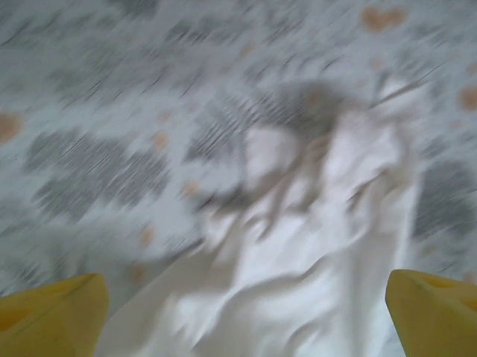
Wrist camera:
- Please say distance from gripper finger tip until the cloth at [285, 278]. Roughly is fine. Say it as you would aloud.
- twenty-three centimetres
